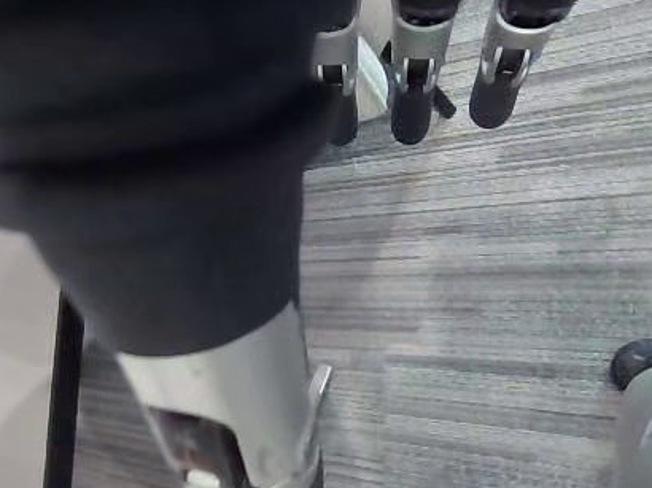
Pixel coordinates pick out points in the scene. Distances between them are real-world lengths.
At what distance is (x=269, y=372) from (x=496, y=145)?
2.010ft

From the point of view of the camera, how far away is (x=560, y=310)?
553mm

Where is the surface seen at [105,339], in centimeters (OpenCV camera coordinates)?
(-3.0, 1.3, 6.5)

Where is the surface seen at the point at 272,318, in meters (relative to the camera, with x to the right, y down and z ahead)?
(-0.007, 0.010, 0.066)

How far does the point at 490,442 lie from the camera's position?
563mm

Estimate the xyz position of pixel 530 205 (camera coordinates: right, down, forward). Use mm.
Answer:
(251, -47, 588)

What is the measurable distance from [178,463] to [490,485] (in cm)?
57.9

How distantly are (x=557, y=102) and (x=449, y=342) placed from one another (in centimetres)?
32.7

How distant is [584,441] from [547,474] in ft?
0.184

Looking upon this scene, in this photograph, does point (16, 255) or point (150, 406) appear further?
point (16, 255)

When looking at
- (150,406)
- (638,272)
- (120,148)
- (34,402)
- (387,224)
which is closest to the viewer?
(120,148)

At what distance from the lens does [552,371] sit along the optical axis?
21.48 inches

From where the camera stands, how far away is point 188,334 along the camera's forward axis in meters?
0.062

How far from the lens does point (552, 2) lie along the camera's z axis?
82 mm

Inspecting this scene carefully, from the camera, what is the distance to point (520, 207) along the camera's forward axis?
0.592 meters

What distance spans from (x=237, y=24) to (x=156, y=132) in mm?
13

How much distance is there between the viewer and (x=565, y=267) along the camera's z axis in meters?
0.559

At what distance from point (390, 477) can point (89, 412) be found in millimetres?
563

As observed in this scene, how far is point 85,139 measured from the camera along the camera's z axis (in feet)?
0.154

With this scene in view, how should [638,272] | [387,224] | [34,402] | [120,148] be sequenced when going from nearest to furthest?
[120,148] < [638,272] < [387,224] < [34,402]

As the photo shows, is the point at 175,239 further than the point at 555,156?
No

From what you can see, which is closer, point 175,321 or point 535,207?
point 175,321

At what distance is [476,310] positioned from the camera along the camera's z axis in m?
0.596
